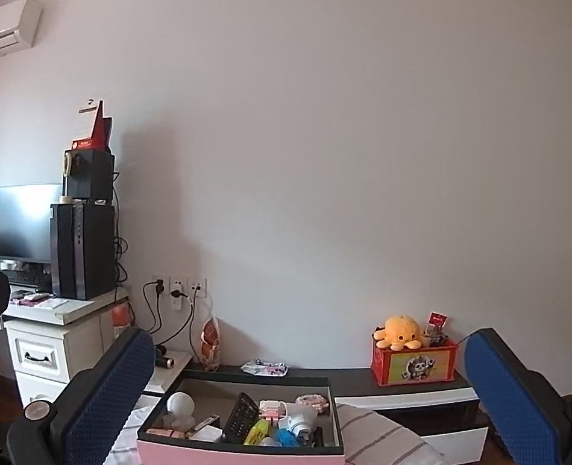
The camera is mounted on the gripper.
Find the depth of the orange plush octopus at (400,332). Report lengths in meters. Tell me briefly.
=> Looks like 1.38 m.
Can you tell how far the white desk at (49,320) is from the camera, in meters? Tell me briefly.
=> Maybe 1.06 m.
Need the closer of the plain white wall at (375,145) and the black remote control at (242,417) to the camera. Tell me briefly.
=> Closer: the black remote control
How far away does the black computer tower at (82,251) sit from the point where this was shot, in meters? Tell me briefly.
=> Maybe 1.26 m.
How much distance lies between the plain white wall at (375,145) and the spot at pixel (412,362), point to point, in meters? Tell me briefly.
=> 0.93 m
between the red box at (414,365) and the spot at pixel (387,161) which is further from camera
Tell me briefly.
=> The spot at pixel (387,161) is further away.
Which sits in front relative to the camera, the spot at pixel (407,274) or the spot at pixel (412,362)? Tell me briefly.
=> Pretty sure it's the spot at pixel (412,362).
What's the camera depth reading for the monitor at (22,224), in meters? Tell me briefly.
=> 1.45 m.
